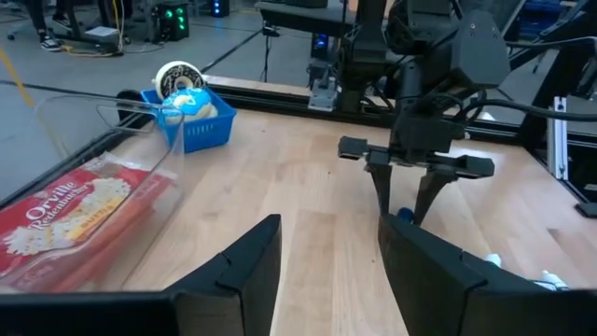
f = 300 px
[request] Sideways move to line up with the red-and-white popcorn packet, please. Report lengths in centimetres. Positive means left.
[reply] 22.0
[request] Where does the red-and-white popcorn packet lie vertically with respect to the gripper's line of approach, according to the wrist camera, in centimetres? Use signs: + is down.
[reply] 8.5
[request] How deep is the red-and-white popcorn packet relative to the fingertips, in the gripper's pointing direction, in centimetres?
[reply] 13.9
